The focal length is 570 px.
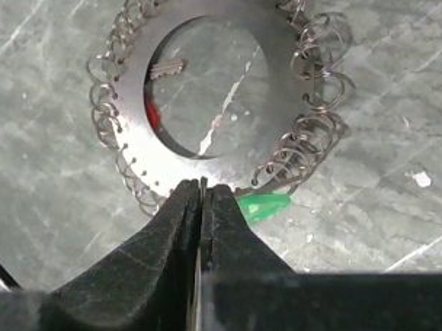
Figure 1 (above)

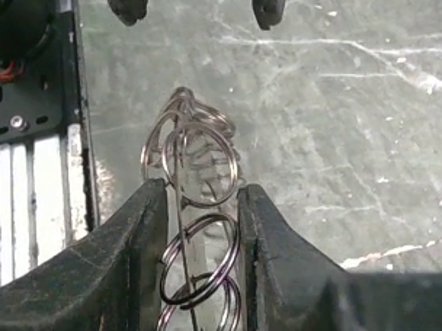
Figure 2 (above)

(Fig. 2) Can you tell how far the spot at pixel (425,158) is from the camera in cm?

40 cm

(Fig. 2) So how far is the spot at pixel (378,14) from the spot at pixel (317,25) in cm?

5 cm

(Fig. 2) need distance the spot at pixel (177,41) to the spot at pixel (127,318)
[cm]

39 cm

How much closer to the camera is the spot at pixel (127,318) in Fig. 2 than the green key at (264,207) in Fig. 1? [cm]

22 cm

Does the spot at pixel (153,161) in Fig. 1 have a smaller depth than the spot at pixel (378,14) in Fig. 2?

yes

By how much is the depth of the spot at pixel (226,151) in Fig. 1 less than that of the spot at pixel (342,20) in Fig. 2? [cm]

11 cm

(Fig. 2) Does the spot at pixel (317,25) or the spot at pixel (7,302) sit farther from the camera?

the spot at pixel (317,25)

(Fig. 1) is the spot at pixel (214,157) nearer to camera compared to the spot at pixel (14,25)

yes

